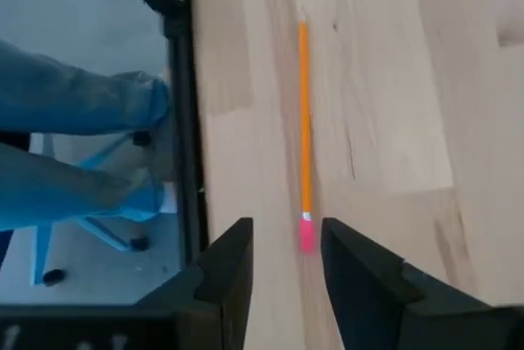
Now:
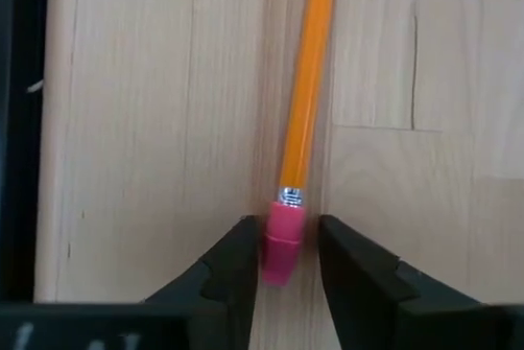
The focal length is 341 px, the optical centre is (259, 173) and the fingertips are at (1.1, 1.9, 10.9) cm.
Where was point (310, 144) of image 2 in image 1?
[311, 191]
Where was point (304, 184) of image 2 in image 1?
[311, 208]
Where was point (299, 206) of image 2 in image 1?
[310, 219]
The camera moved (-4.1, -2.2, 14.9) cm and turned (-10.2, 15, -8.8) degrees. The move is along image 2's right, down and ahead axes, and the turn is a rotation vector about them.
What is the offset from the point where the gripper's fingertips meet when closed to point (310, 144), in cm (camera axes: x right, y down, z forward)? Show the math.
Match in image 1: (311, 191)
Lens distortion: small
Without the rotation = (311, 191) rotated by (10.2, -15, 8.8) degrees = (223, 131)
Parallax in x = 223 - 310 = -87 px
Pixels from centre = 223 - 259 = -36 px
Depth = (focal length * move right - pixels from centre * move ahead) / parallax = (341 * (-4.1) - (-36) * 14.9) / (-87) = (-1398.1 - (-536.4)) / (-87) = -861.7 / (-87) = 9.9 cm
Right of the camera = (x - centre x) * depth / focal length = (310 - 259) * 9.9 / 341 = 1.5 cm
Down from the camera = (y - centre y) * depth / focal length = (144 - 173) * 9.9 / 341 = -0.8 cm
From the fingertips = (right, down, depth) - fingertips = (1.5, -0.8, 9.9) - (1.1, 1.9, 10.9) = (0.4, -2.7, -1.0) cm
Is that point where the fingertips would close? no
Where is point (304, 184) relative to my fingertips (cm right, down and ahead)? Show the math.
Match in image 1: (311, 208)
Lens distortion: small
Without the rotation = (311, 208) rotated by (10.2, -15, 8.8) degrees = (220, 148)
Parallax in x = 220 - 304 = -84 px
Pixels from centre = 220 - 259 = -39 px
Depth = (focal length * move right - pixels from centre * move ahead) / parallax = (341 * (-4.1) - (-39) * 14.9) / (-84) = (-1398.1 - (-581.1)) / (-84) = -817 / (-84) = 9.7 cm
Right of the camera = (x - centre x) * depth / focal length = (304 - 259) * 9.7 / 341 = 1.3 cm
Down from the camera = (y - centre y) * depth / focal length = (184 - 173) * 9.7 / 341 = 0.3 cm
From the fingertips = (right, down, depth) - fingertips = (1.3, 0.3, 9.7) - (1.1, 1.9, 10.9) = (0.2, -1.6, -1.2) cm
Is that point where the fingertips would close? no
